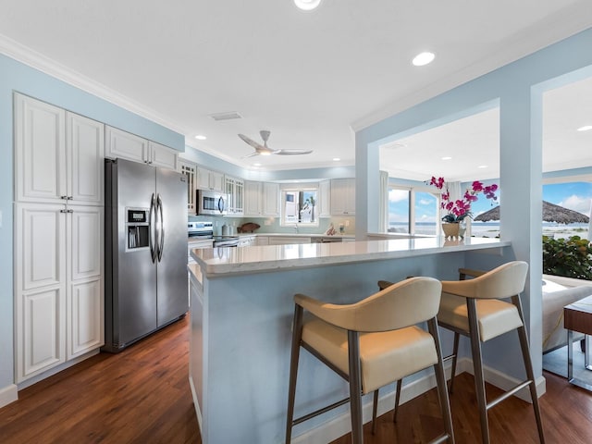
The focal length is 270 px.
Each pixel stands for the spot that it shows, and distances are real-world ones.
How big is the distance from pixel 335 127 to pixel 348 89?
3.52ft

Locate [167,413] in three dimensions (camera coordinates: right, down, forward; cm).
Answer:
(-84, 125, 178)

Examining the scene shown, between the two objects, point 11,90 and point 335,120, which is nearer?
point 11,90

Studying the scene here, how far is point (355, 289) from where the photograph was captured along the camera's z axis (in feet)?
5.43

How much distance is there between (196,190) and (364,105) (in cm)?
286

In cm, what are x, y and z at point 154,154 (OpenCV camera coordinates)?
(-167, -79, 322)

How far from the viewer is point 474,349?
1.38 metres

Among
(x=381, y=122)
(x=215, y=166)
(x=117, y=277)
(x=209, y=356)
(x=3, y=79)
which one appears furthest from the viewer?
(x=215, y=166)

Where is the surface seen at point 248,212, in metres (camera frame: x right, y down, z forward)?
(-1.09, -0.22, 6.28)

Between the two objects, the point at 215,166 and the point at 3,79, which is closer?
the point at 3,79

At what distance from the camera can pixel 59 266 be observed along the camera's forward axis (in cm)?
224

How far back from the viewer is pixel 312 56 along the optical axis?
2.10m

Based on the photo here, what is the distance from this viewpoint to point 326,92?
2686 millimetres

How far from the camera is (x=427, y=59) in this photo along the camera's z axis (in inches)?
83.8

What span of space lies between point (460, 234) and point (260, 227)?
5.00 m

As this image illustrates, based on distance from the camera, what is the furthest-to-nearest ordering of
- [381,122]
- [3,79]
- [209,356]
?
[381,122] > [3,79] > [209,356]

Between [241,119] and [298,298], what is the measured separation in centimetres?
279

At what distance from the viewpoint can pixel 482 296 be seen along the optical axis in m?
1.38

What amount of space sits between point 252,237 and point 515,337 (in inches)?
189

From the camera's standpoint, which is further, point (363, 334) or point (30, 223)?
point (30, 223)

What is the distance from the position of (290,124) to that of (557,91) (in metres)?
2.79

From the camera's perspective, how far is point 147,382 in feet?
6.94

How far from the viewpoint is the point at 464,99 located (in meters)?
2.32
